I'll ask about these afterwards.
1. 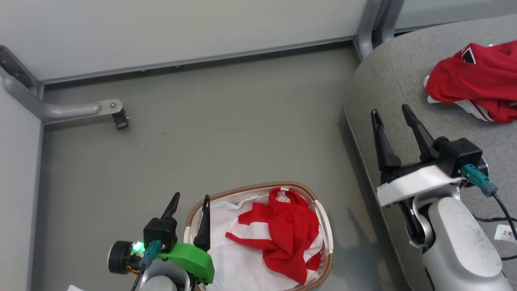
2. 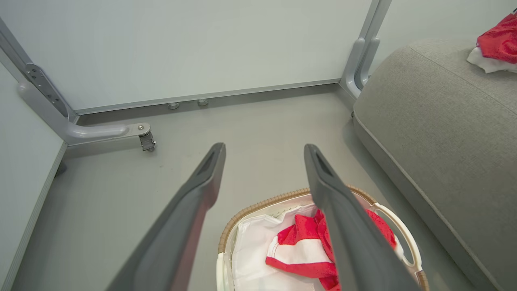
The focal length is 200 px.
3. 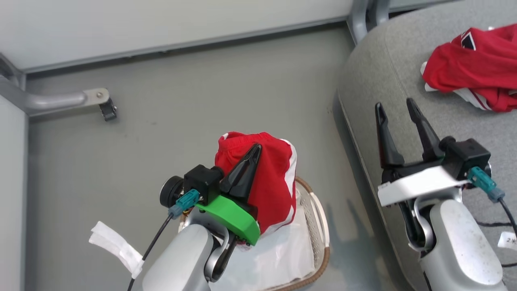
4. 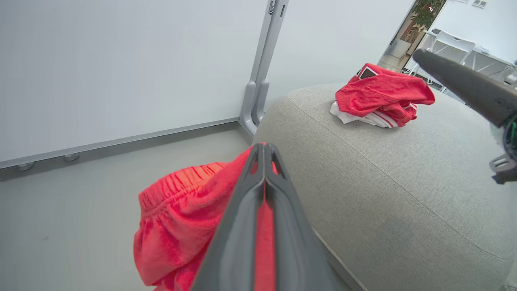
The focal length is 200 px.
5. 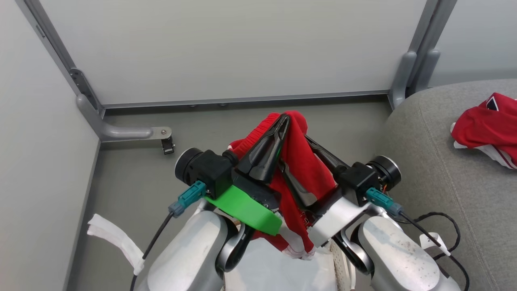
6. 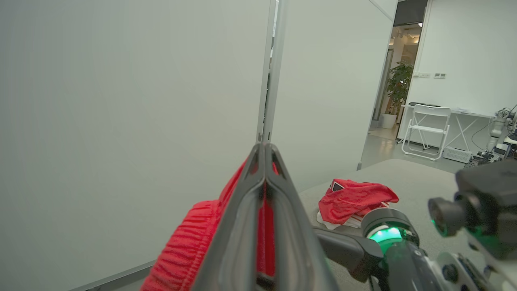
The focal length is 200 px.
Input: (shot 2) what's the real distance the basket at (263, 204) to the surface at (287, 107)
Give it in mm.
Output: 468
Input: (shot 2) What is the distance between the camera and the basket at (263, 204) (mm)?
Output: 330
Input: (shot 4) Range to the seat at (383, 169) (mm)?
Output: 341
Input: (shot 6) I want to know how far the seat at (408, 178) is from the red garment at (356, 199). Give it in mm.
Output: 546
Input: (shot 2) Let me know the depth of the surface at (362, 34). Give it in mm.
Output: 639
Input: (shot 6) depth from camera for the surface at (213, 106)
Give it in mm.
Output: 618
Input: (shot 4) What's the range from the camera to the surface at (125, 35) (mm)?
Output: 408
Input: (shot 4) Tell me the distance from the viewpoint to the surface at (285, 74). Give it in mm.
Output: 795
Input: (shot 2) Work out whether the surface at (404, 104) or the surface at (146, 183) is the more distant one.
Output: surface at (146, 183)
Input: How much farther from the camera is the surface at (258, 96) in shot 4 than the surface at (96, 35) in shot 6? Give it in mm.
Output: 366
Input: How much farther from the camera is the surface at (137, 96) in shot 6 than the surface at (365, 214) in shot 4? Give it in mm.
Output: 139
